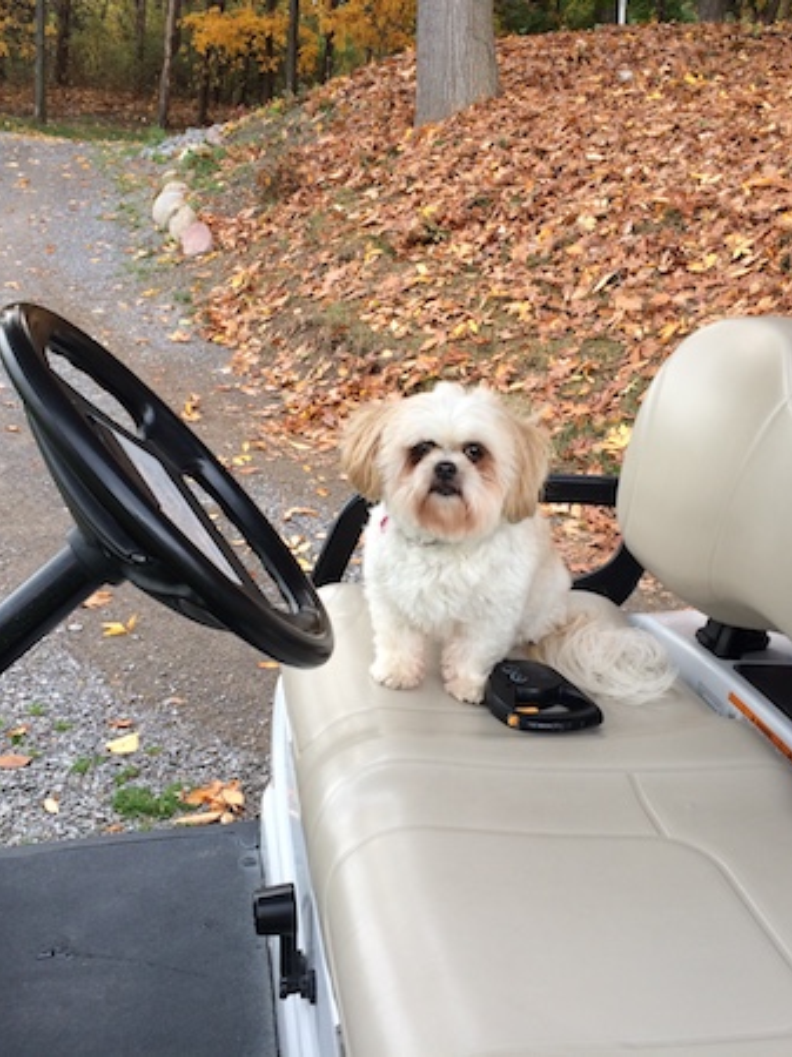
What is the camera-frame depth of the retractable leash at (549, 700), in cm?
204.1
